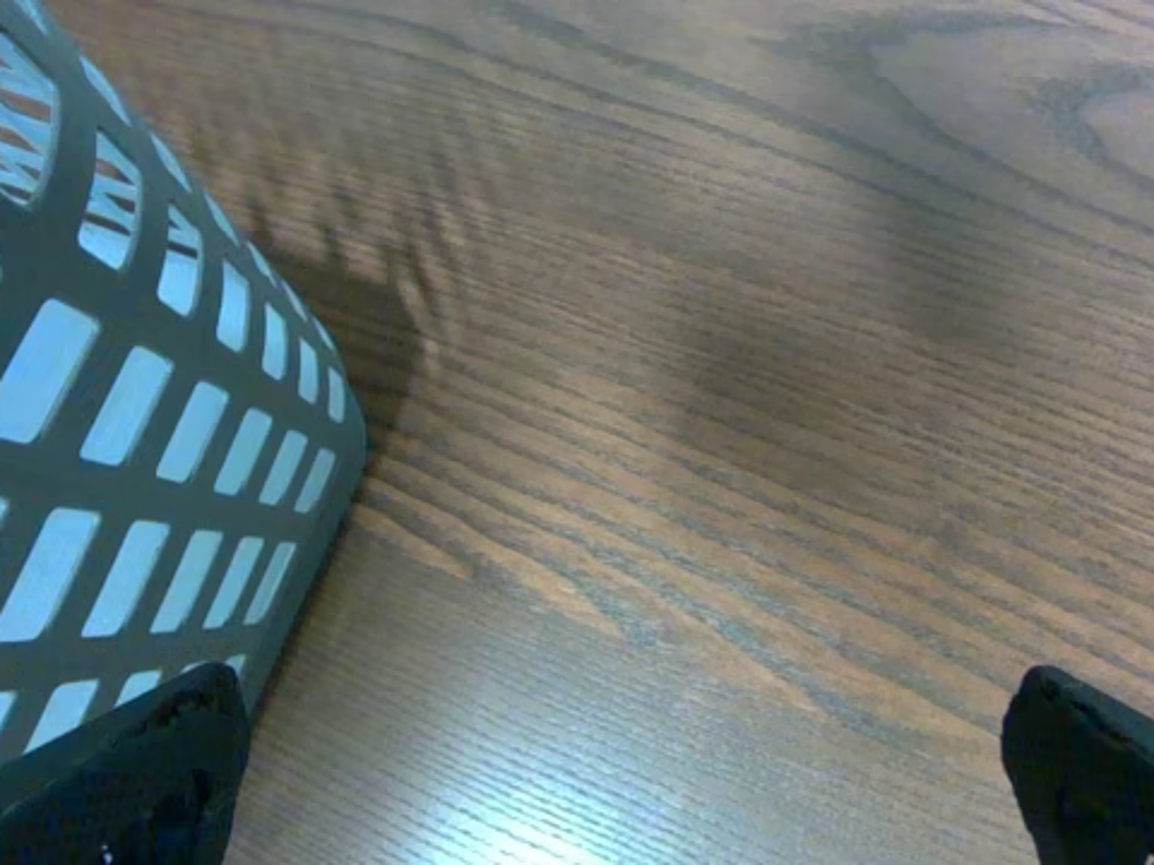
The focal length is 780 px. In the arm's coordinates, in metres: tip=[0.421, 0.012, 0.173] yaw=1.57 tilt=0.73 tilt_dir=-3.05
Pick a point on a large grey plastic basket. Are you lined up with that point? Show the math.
Large grey plastic basket: at (106, 448)
Spot straight below the gripper: (663, 671)
Error right in the picture ≈ -0.105 m
Error up in the picture ≈ 0.044 m
Picture right, in the arm's axes = (cos(yaw), sin(yaw)) = (cos(1.57), sin(1.57)) = (0.001, 1.000)
Picture up, in the arm's axes = (-sin(yaw), cos(yaw)) = (-1.000, 0.001)
Move = error right × picture right + error up × picture up = -0.105 × (0.001, 1.000) + 0.044 × (-1.000, 0.001) = (-0.044, -0.105) m
Goal = tip + move = (0.421, 0.012) + (-0.044, -0.105) = (0.377, -0.093) m
Length of the move = √((-0.044)² + (-0.105)²) = 0.114 m
Lined up (within 0.02 m)? 0.114 ≥ 0.02, so no
